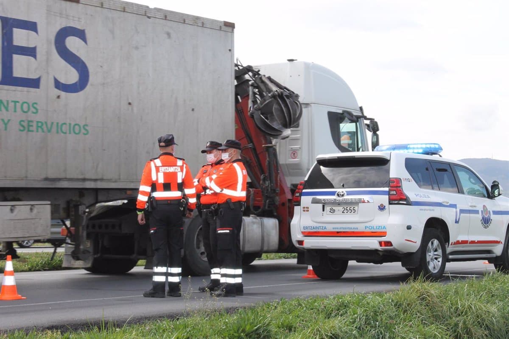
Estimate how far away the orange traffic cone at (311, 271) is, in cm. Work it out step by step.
Opposite edges: (301, 277), (318, 277)
Actual span ≈ 26.1 cm
Span in pixels = 318 − 301 = 17 px
Focal length ≈ 1540 px
Depth = focal length × actual span / span in pixels = 1540 × 26.1 / 17 = 2364.4 cm
